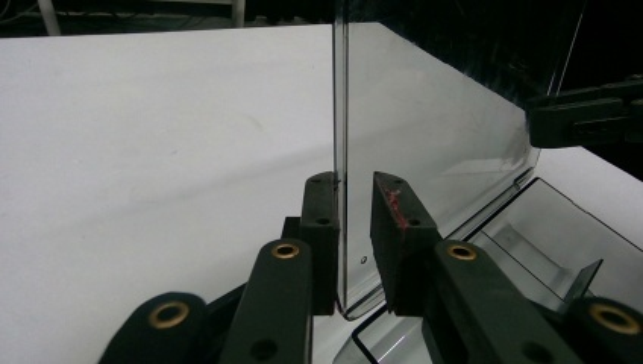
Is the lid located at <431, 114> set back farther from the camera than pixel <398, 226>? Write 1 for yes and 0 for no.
1

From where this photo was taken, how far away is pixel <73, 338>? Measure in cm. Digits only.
13.6

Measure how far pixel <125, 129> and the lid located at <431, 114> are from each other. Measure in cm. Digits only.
20.3

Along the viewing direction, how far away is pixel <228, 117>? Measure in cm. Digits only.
26.3

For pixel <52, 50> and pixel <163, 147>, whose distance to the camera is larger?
pixel <52, 50>

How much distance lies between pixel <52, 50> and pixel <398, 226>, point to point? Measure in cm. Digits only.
32.9

